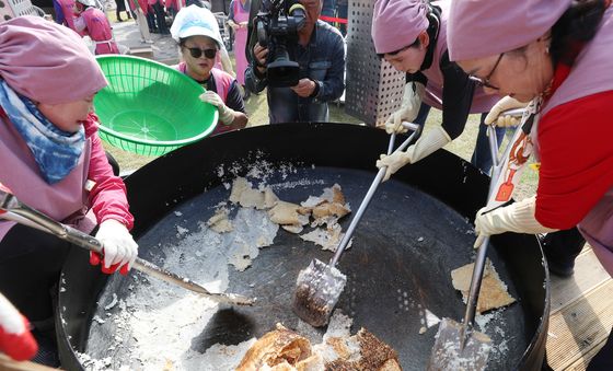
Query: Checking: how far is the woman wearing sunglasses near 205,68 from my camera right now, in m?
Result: 2.29m
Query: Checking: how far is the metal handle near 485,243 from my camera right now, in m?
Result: 1.52m
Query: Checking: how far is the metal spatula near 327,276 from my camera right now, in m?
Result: 1.59m
